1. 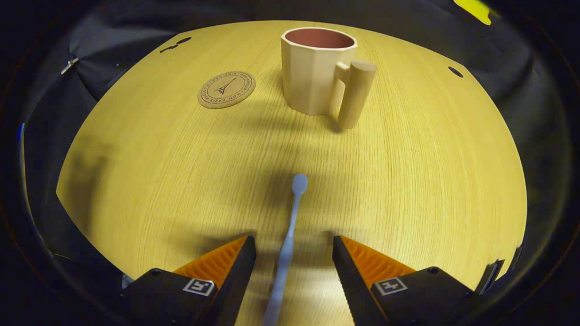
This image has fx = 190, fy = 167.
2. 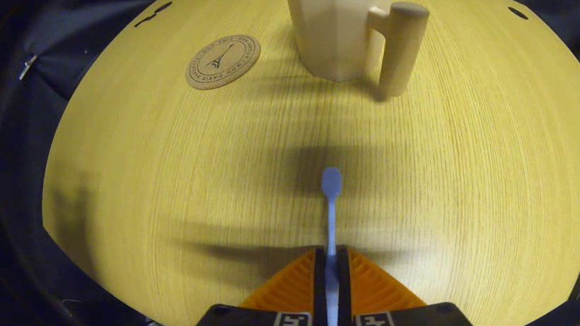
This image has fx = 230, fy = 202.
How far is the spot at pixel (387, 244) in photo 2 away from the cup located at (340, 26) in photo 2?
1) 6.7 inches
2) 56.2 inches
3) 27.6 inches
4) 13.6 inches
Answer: 1
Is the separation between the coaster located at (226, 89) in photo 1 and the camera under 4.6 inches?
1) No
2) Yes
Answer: 1
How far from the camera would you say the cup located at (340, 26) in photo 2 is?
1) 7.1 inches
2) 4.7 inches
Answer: 2
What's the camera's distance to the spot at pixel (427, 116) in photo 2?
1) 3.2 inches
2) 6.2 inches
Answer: 2
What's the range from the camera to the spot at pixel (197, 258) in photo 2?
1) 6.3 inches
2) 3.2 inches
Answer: 1
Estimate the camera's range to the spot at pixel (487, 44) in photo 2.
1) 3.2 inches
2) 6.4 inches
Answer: 2
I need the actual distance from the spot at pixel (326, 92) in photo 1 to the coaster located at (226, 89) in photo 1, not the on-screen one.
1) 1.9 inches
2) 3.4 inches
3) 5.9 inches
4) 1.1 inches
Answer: 3
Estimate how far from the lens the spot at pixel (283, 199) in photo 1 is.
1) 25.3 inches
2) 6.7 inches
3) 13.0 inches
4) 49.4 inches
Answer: 2
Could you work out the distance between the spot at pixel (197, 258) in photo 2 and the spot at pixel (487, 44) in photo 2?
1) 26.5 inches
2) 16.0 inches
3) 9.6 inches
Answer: 2
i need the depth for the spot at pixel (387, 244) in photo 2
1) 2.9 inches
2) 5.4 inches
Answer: 2
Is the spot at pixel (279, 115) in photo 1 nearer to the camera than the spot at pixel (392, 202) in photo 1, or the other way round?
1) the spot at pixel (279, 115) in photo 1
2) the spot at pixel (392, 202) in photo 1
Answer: 2
